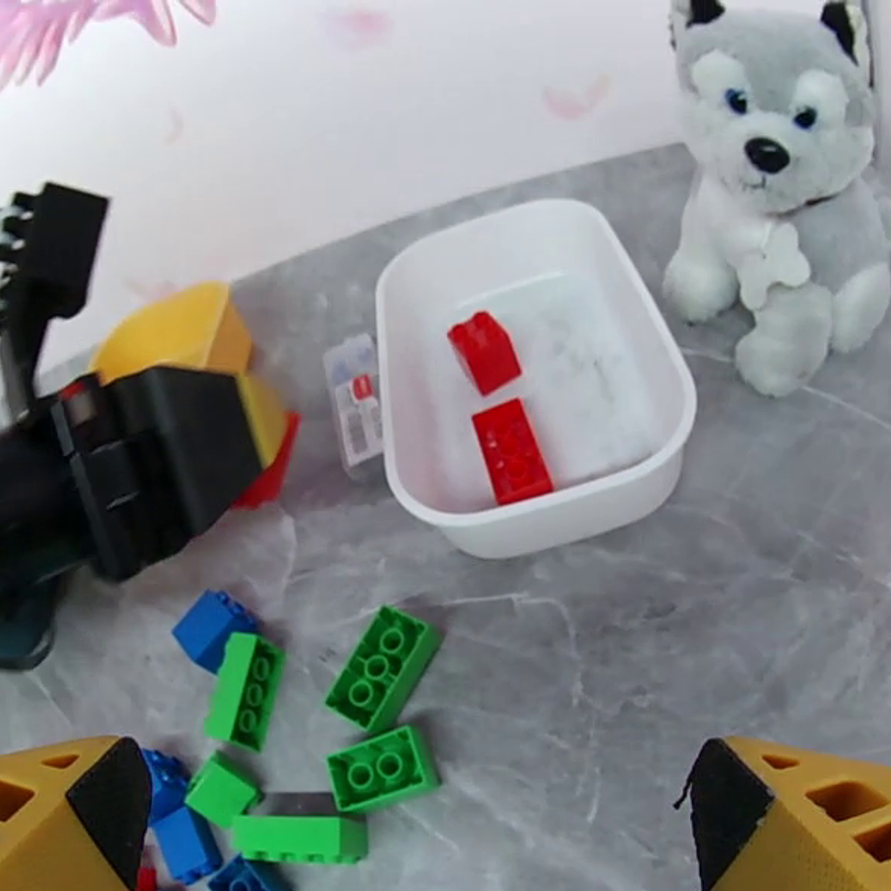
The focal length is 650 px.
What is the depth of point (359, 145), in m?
0.536
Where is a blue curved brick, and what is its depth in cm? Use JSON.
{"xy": [215, 618], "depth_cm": 36.3}
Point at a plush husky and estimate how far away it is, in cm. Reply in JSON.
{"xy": [785, 225], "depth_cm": 26.7}
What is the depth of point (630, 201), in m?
0.490
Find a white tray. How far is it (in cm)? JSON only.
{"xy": [607, 386], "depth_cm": 38.7}
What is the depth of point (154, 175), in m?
0.547
